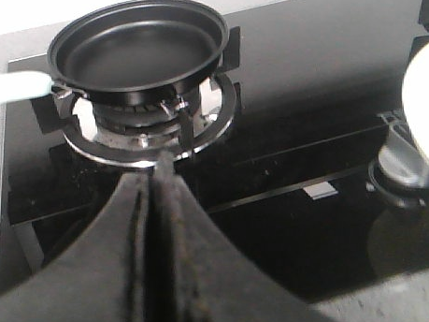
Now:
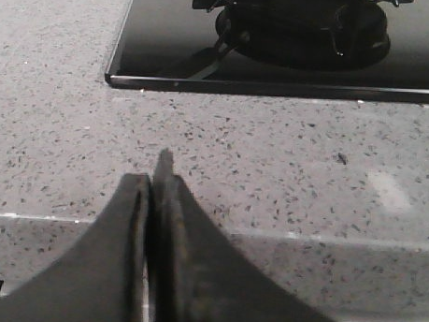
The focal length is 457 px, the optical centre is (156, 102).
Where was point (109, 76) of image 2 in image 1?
out of view
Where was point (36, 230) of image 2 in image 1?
out of view
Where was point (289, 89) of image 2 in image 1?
out of view
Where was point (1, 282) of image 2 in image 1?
out of view
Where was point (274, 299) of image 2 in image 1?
on the gripper
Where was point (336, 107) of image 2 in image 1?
out of view
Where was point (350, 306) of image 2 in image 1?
out of view
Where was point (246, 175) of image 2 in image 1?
out of view
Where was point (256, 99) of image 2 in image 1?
out of view
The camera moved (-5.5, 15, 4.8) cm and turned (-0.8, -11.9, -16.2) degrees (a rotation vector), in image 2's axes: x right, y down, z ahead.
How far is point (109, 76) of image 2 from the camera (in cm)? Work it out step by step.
In image 1: out of view, so can't triangulate
Estimated depth ≈ 23.8 cm
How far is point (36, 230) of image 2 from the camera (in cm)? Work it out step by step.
In image 1: out of view, so can't triangulate
Estimated depth ≈ 16.6 cm
